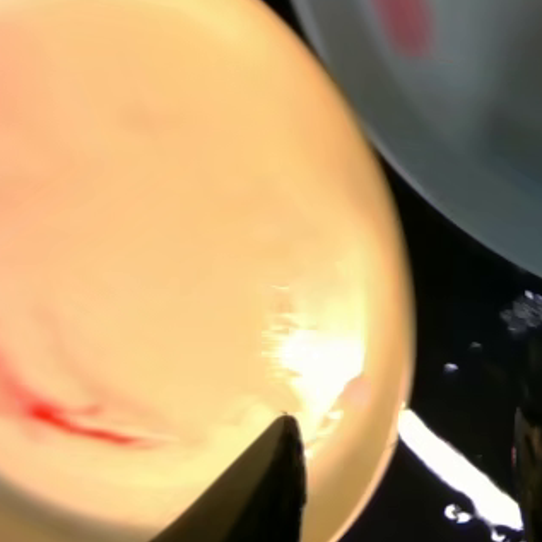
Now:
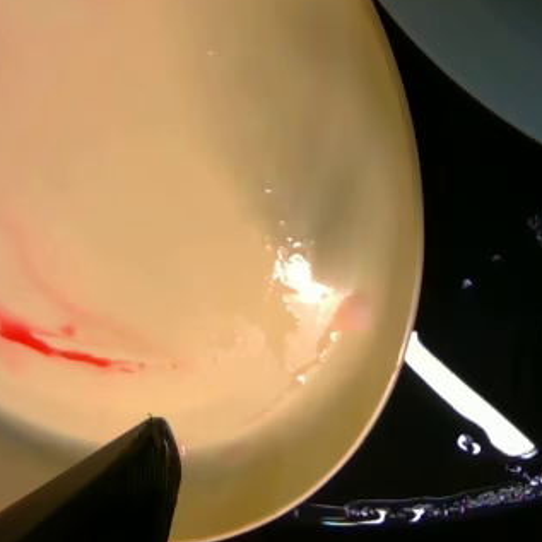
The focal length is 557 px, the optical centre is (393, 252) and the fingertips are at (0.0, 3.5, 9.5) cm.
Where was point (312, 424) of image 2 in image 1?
[316, 497]
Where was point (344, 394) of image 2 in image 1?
[346, 466]
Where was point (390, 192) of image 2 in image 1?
[386, 290]
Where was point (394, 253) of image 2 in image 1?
[389, 341]
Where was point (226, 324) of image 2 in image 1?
[237, 404]
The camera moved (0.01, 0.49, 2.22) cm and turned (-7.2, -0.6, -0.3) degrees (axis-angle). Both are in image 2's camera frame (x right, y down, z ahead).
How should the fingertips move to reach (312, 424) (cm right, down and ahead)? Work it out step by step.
Match in image 1: (316, 497)
Lens distortion: small
Corrected for the turn = (316, 497) rotated by (7.2, 0.6, 0.3) degrees = (324, 417)
Shift in x = 324 − 312 = 12 px
Pixels from centre = 324 − 393 = -69 px
Depth = (focal length × move right − pixels from centre × move ahead) ÷ shift = (557 × 0.01 − (-69) × 2.22) ÷ 12 = (5.57 − (-153.18)) ÷ 12 = 158.75 ÷ 12 = 13.2 cm
Right of the camera = (x − centre x) × depth ÷ focal length = (312 − 393) × 13.2 ÷ 557 = -1.9 cm
Down from the camera = (y − centre y) × depth ÷ focal length = (424 − 252) × 13.2 ÷ 557 = 4.1 cm
From the fingertips = (right, down, depth) − fingertips = (-1.9, 4.1, 13.2) − (0.0, 3.5, 9.5) = (-1.9, 0.6, 3.7) cm
Between the fingers? no
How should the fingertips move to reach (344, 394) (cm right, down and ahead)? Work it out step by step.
Match in image 1: (346, 466)
Lens distortion: small
Corrected for the turn = (346, 466) rotated by (7.2, 0.6, 0.3) degrees = (353, 389)
Shift in x = 353 − 344 = 9 px, too small to triangulate
Estimated depth ≈ 13.1 cm
Right of the camera = (x − centre x) × depth ÷ focal length = (344 − 393) × 13.1 ÷ 557 = -1.2 cm
Down from the camera = (y − centre y) × depth ÷ focal length = (394 − 252) × 13.1 ÷ 557 = 3.3 cm
From the fingertips = (right, down, depth) − fingertips = (-1.2, 3.3, 13.1) − (0.0, 3.5, 9.5) = (-1.2, -0.2, 3.6) cm
Between the fingers? no
